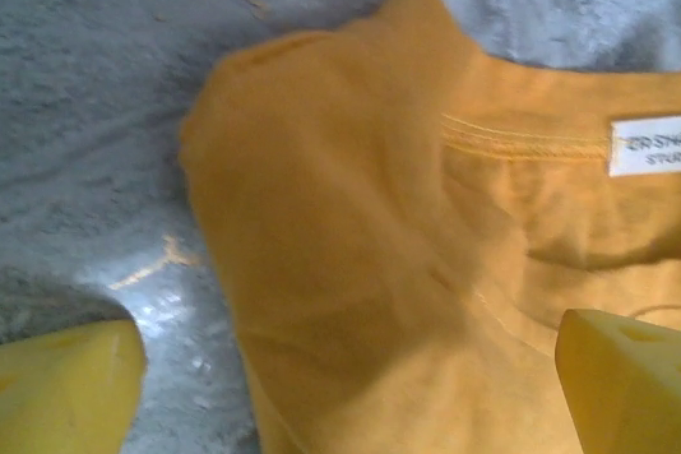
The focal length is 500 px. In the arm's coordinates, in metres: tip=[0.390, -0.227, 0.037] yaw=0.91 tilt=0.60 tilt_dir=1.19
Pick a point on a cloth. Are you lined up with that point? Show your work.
Cloth: pixel (407, 203)
Where the gripper would land if lowered vertically: (342, 340)
Error right in the image: about 0.012 m
Error up in the image: about 0.027 m
Image right, in the arm's axes = (cos(yaw), sin(yaw)) = (cos(0.91), sin(0.91)) = (0.614, 0.790)
Image up, in the arm's axes = (-sin(yaw), cos(yaw)) = (-0.790, 0.614)
Move = error right * image right + error up * image up = 0.012 * (0.614, 0.790) + 0.027 * (-0.790, 0.614) = (-0.014, 0.026) m
Goal = tip + move = (0.390, -0.227) + (-0.014, 0.026) = (0.376, -0.201) m
Length of the move = sqrt((-0.014)^2 + 0.026^2) = 0.030 m
Lined up (within 0.02 m)? 0.030 >= 0.02, so no
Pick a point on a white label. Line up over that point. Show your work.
White label: pixel (679, 144)
Where the gripper would land if lowered vertically: (342, 340)
Error right in the image: about 0.119 m
Error up in the image: about 0.020 m
Image right, in the arm's axes = (cos(yaw), sin(yaw)) = (cos(0.91), sin(0.91)) = (0.614, 0.790)
Image up, in the arm's axes = (-sin(yaw), cos(yaw)) = (-0.790, 0.614)
Move = error right * image right + error up * image up = 0.119 * (0.614, 0.790) + 0.020 * (-0.790, 0.614) = (0.057, 0.106) m
Goal = tip + move = (0.390, -0.227) + (0.057, 0.106) = (0.447, -0.121) m
Length of the move = sqrt(0.057^2 + 0.106^2) = 0.120 m
Lined up already (within 0.02 m)? 0.120 >= 0.02, so no
